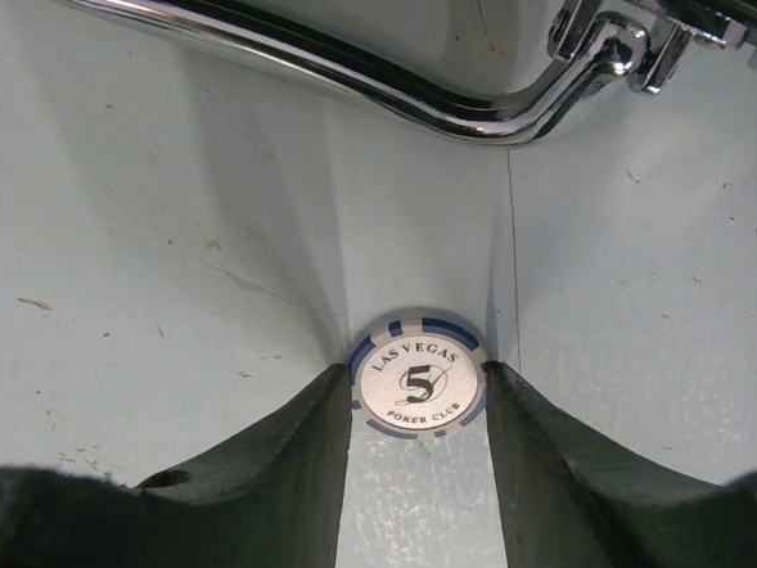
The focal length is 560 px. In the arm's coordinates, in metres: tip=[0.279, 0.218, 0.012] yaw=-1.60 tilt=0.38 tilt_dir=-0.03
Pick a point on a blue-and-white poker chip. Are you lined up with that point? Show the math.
Blue-and-white poker chip: pixel (420, 359)
Spot straight below the gripper: (417, 373)
Error right in the image ≈ 0.000 m
Error up in the image ≈ 0.005 m
Image right, in the arm's axes = (cos(yaw), sin(yaw)) = (cos(-1.60), sin(-1.60)) = (-0.029, -1.000)
Image up, in the arm's axes = (-sin(yaw), cos(yaw)) = (1.000, -0.029)
Move = error right · image right + error up · image up = 0.000 · (-0.029, -1.000) + 0.005 · (1.000, -0.029) = (0.005, 0.000) m
Target = tip + move = (0.279, 0.218) + (0.005, 0.000) = (0.284, 0.218) m
Distance to move = √(0.005² + 0.000²) = 0.005 m
Lined up (within 0.02 m)? 0.005 < 0.02, so yes
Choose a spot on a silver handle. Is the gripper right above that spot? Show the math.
Silver handle: pixel (598, 44)
Spot straight below the gripper: (417, 373)
Error right in the image ≈ 0.027 m
Error up in the image ≈ 0.083 m
Image right, in the arm's axes = (cos(yaw), sin(yaw)) = (cos(-1.60), sin(-1.60)) = (-0.029, -1.000)
Image up, in the arm's axes = (-sin(yaw), cos(yaw)) = (1.000, -0.029)
Move = error right · image right + error up · image up = 0.027 · (-0.029, -1.000) + 0.083 · (1.000, -0.029) = (0.082, -0.029) m
Target = tip + move = (0.279, 0.218) + (0.082, -0.029) = (0.361, 0.189) m
Distance to move = √(0.082² + (-0.029)²) = 0.087 m
Lined up (within 0.02 m)? 0.087 ≥ 0.02, so no
